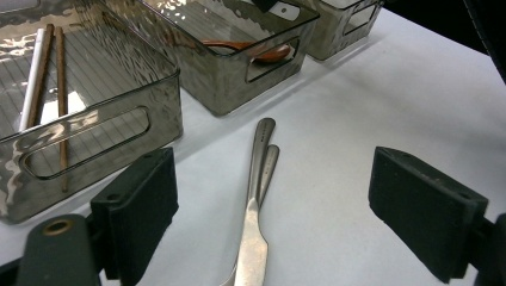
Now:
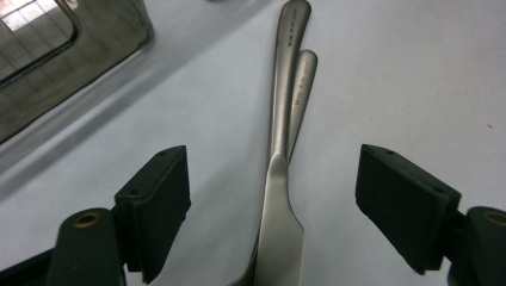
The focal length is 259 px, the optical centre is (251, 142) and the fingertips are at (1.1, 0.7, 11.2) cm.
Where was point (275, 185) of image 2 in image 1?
[250, 216]
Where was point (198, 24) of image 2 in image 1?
[209, 129]
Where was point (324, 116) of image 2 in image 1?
[283, 181]
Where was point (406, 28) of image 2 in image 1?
[334, 134]
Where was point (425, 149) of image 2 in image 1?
[351, 205]
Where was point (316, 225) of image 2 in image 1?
[279, 249]
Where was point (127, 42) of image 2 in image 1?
[167, 136]
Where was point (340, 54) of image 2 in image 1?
[294, 147]
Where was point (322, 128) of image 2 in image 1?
[283, 188]
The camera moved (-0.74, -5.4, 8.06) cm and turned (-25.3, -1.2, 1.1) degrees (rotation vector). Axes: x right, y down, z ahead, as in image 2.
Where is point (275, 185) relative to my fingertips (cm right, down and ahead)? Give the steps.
Match in image 1: (250, 216)
Lens distortion: small
Corrected for the turn = (250, 216) rotated by (25.3, 1.2, -1.1) degrees = (256, 99)
Disparity in y = 99 - 185 = -86 px
Pixels from centre = 99 - 142 = -43 px
Depth = (focal length · move down - pixels from centre · move ahead) / disparity = (259 · (-5.4) - (-43) · 8.06) / (-86) = (-1398.6 - (-346.58)) / (-86) = -1052.02 / (-86) = 12.2 cm
Right of the camera = (x - centre x) · depth / focal length = (275 - 251) · 12.2 / 259 = 1.1 cm
Down from the camera = (y - centre y) · depth / focal length = (185 - 142) · 12.2 / 259 = 2.0 cm
Offset = (right, down, depth) - fingertips = (1.1, 2.0, 12.2) - (1.1, 0.7, 11.2) = (0.0, 1.3, 1.0) cm
Is that point where the fingertips would close? maybe
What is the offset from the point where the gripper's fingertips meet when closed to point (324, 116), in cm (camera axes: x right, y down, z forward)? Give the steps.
Match in image 1: (283, 181)
Lens distortion: small
Corrected for the turn = (283, 181) rotated by (25.3, 1.2, -1.1) degrees = (289, 63)
Disparity in y = 63 - 116 = -53 px
Pixels from centre = 63 - 142 = -79 px
Depth = (focal length · move down - pixels from centre · move ahead) / disparity = (259 · (-5.4) - (-79) · 8.06) / (-53) = (-1398.6 - (-636.74)) / (-53) = -761.86 / (-53) = 14.4 cm
Right of the camera = (x - centre x) · depth / focal length = (324 - 251) · 14.4 / 259 = 4.1 cm
Down from the camera = (y - centre y) · depth / focal length = (116 - 142) · 14.4 / 259 = -1.4 cm
Offset = (right, down, depth) - fingertips = (4.1, -1.4, 14.4) - (1.1, 0.7, 11.2) = (3.0, -2.1, 3.2) cm
Is that point where the fingertips would close? no
